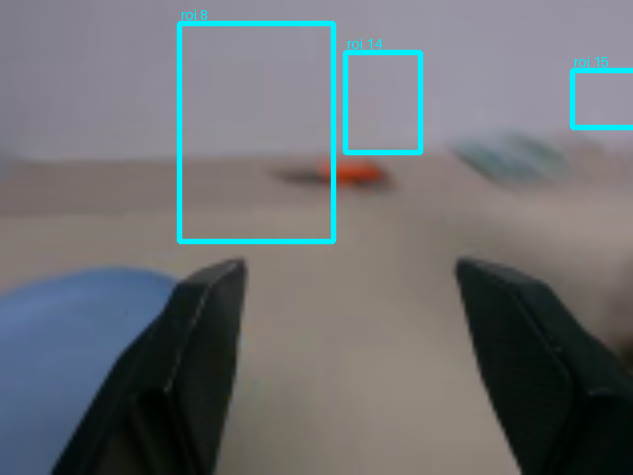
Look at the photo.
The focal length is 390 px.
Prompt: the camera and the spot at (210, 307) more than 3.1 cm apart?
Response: yep

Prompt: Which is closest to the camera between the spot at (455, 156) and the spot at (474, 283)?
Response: spot at (474, 283)

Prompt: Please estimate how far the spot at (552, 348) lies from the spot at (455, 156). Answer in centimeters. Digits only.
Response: 66.7

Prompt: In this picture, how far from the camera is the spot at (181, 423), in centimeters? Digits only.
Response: 6.0

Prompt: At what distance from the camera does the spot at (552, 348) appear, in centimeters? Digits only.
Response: 6.2

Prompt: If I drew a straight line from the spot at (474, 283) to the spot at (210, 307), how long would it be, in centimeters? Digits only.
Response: 6.0

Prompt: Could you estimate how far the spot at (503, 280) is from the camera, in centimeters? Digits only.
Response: 7.9

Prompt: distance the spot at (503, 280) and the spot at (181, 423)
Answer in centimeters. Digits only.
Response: 6.5

